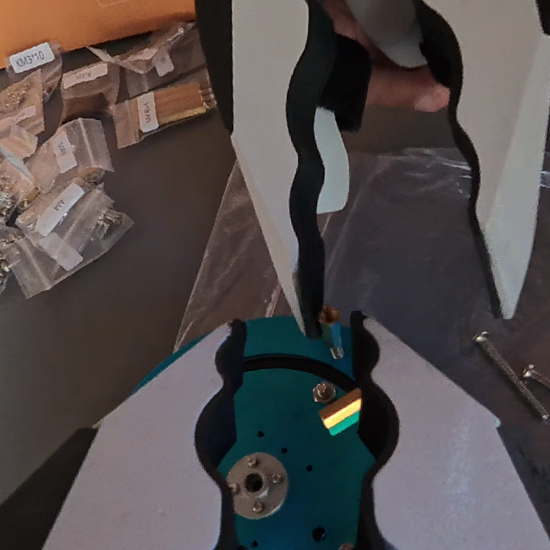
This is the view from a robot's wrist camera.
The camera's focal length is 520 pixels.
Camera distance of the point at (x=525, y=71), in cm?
about 12.6 cm

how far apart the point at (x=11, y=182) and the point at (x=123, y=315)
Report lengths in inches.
about 4.9 in

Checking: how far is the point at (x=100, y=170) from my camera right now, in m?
about 0.300 m

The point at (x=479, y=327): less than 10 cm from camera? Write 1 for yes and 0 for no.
0

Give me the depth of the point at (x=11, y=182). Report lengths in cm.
about 31.1 cm

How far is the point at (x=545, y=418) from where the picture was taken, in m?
about 0.159 m

